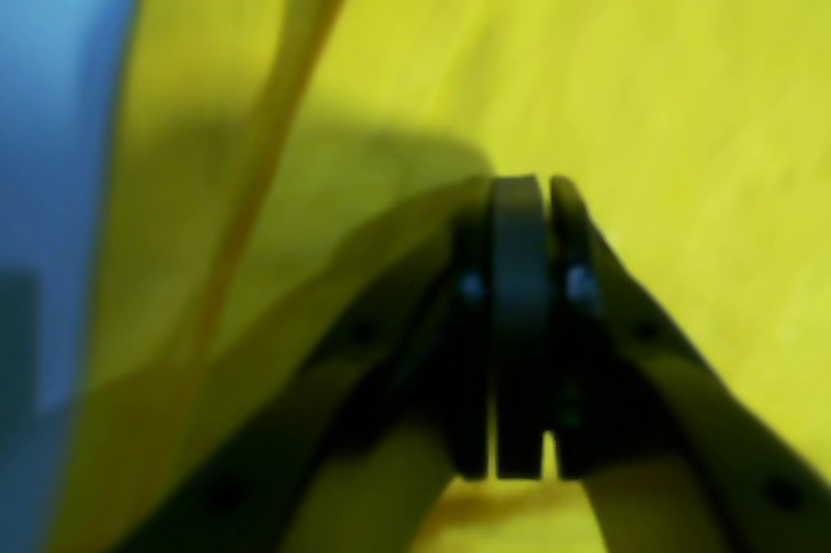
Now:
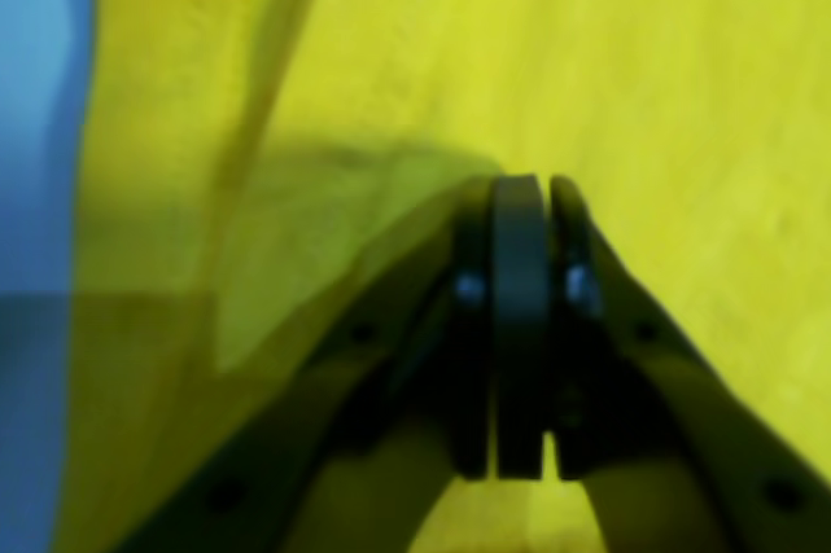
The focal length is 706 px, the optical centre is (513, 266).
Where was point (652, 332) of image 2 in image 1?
on the gripper
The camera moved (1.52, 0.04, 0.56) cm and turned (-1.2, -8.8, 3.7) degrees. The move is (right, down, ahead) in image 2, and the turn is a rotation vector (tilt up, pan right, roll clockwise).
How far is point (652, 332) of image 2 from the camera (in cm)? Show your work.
In image 1: it moves with the camera, so can't triangulate
Depth ≈ 8.7 cm
